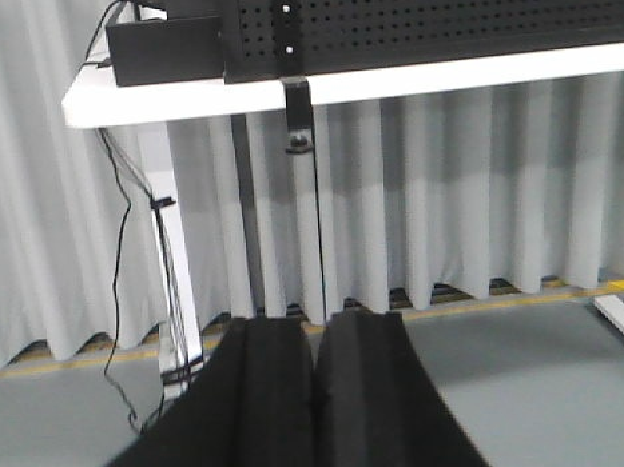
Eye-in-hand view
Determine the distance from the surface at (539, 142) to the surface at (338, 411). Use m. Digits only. 1.640
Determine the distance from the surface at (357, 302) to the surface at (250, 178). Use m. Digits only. 0.465
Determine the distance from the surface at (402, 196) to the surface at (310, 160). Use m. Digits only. 0.274
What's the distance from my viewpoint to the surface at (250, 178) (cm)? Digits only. 152.9
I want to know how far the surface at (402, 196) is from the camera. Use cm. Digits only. 164.2
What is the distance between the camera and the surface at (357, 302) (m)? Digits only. 1.753
